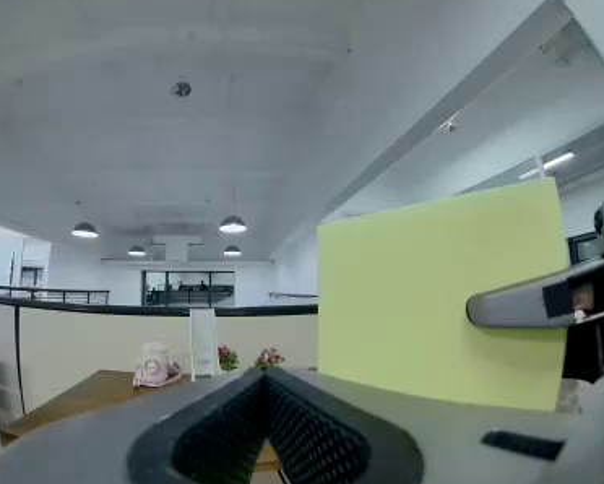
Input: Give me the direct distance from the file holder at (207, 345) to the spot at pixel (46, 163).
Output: 494.8 cm.
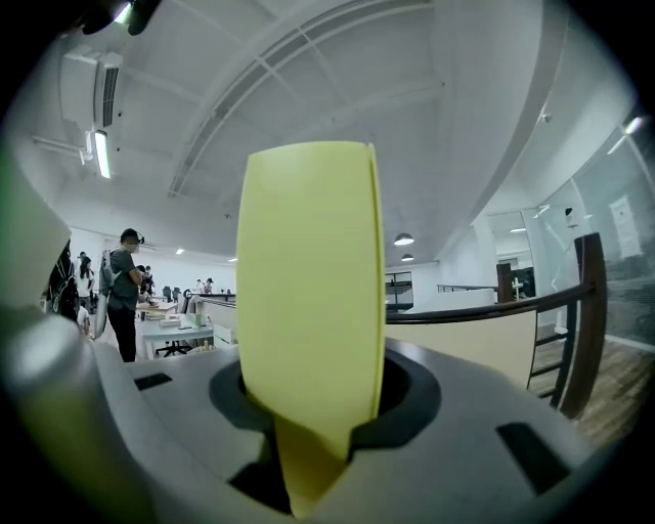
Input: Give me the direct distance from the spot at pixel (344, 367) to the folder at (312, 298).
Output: 3.8 cm.
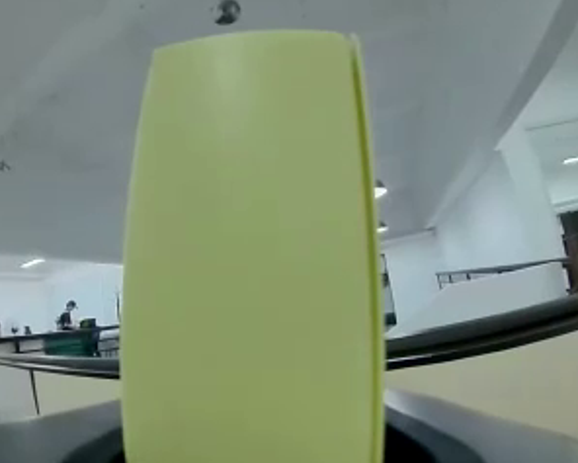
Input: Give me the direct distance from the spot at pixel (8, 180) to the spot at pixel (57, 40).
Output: 234.8 cm.
